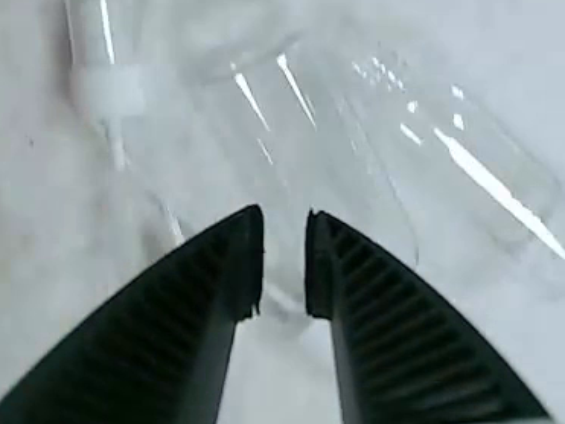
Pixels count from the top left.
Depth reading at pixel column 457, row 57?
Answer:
25.4 cm
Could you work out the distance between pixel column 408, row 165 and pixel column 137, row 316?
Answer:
16.7 cm
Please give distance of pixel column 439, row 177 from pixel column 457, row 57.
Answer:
4.6 cm
